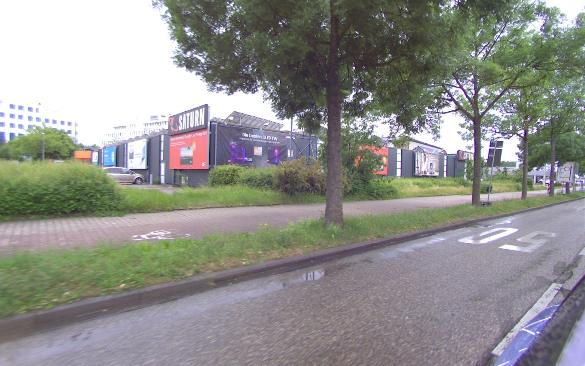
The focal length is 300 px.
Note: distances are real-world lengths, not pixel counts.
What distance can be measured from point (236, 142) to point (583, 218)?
65.2 ft

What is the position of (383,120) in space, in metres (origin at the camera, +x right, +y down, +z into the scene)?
(5.01, -3.01, 16.04)

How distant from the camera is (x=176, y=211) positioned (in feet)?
33.6

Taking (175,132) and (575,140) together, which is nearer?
(175,132)

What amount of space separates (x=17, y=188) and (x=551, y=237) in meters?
14.7

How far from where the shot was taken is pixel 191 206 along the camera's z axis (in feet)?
36.5

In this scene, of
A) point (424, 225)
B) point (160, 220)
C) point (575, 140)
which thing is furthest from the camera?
point (575, 140)

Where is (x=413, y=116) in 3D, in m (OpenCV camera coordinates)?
(3.52, -1.69, 8.50)

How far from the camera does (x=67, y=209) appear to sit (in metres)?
8.71

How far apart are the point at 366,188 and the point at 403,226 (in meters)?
10.4

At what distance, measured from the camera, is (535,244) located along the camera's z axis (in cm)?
734

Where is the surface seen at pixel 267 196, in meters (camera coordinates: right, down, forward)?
(-0.99, 0.74, 13.92)

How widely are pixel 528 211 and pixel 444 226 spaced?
9.91 meters

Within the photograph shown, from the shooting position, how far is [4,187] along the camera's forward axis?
782cm

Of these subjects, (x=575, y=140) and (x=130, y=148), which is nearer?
(x=575, y=140)

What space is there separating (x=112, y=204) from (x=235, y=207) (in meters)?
4.23

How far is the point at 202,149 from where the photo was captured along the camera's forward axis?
22.7 meters

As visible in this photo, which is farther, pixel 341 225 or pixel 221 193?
pixel 221 193

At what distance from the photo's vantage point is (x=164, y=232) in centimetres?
717

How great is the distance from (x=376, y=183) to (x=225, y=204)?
10.5 metres

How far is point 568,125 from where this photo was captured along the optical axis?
25249 mm

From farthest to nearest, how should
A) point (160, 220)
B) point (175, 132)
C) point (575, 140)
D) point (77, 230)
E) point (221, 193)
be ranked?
point (575, 140) → point (175, 132) → point (221, 193) → point (160, 220) → point (77, 230)

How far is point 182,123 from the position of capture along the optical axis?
2484 cm
